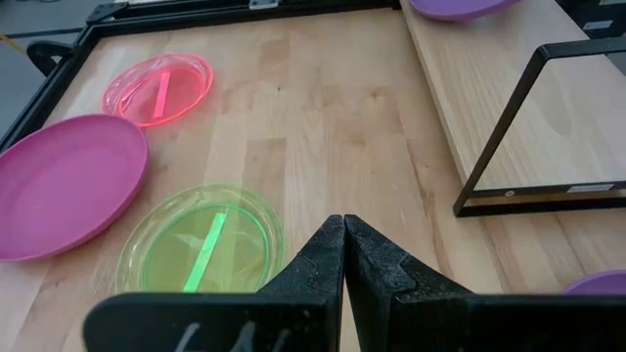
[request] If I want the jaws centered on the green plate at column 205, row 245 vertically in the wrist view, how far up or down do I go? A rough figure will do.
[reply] Down: 11 cm.
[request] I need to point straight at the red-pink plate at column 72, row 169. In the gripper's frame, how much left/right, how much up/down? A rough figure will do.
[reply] Left: 30 cm, down: 6 cm.
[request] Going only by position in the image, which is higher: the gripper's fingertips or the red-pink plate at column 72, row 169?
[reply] The red-pink plate at column 72, row 169.
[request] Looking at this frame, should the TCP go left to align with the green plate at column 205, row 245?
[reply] Yes.
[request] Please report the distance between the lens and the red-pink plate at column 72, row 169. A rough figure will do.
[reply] 38 cm.
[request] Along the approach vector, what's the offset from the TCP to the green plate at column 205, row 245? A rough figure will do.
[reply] 17 cm.
